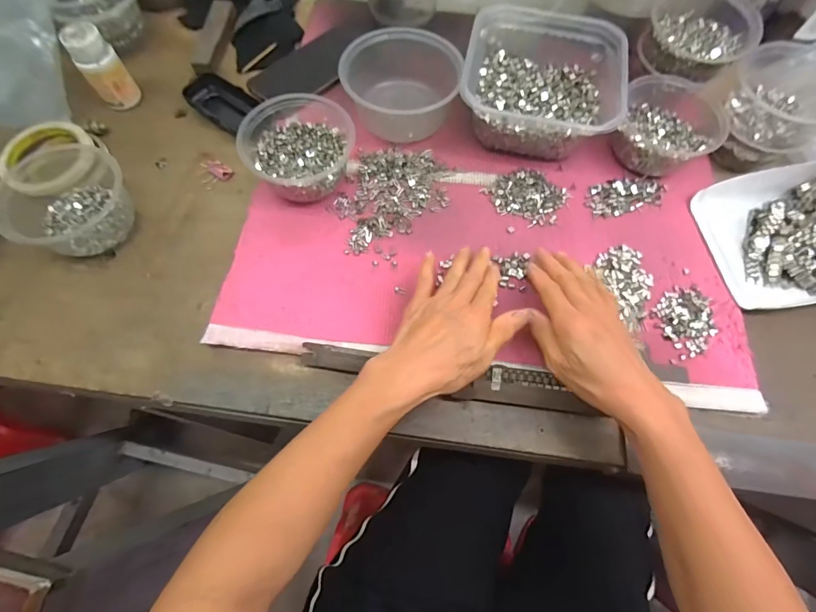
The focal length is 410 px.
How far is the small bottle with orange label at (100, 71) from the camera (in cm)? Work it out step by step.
Edges: (68, 23), (133, 107)
Real span ~ 12.4 cm
Apparent span = sqrt((133 - 68)**2 + (107 - 23)**2) = 106 px
Depth = focal length * real span / apparent span = 410 * 12.4 / 106 = 48.0 cm
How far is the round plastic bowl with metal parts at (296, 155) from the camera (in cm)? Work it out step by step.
Edges: (235, 143), (355, 143)
Real span ~ 13.0 cm
Apparent span = 355 - 235 = 120 px
Depth = focal length * real span / apparent span = 410 * 13.0 / 120 = 44.4 cm
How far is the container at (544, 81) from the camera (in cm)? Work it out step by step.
Edges: (460, 80), (628, 80)
Real span ~ 19.6 cm
Apparent span = 628 - 460 = 168 px
Depth = focal length * real span / apparent span = 410 * 19.6 / 168 = 47.8 cm
